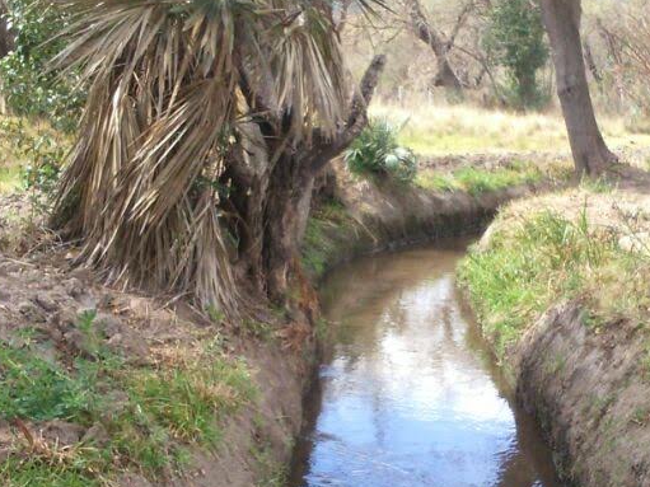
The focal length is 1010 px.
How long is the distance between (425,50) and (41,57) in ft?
109

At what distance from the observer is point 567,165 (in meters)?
17.4

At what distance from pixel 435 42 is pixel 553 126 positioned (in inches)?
385

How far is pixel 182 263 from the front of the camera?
6895 millimetres

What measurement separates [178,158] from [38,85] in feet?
7.07

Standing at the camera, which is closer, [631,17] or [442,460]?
[442,460]

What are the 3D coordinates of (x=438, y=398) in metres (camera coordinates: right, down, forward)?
(0.92, 1.26, 8.13)

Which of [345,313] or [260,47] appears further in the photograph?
[345,313]

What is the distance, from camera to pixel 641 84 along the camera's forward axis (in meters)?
30.8

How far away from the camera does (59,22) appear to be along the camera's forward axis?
8141mm

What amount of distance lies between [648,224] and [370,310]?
9.90 ft

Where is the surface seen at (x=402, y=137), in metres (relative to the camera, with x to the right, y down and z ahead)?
(1.54, -2.06, 19.92)

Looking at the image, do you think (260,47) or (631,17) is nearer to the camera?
(260,47)

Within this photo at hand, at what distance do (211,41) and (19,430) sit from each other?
3.16 m

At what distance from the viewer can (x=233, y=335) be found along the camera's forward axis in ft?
22.1

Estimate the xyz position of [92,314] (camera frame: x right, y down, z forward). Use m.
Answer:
(-1.27, 0.40, 5.77)

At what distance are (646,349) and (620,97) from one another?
2846cm

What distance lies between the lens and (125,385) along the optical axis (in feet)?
17.4

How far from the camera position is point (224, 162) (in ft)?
23.8

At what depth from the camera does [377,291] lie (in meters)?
11.6

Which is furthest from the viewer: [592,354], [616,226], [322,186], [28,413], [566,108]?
[566,108]

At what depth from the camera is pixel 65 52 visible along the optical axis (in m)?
7.20

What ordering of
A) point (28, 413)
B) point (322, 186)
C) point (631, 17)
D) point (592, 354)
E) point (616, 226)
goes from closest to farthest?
point (28, 413) < point (592, 354) < point (616, 226) < point (322, 186) < point (631, 17)
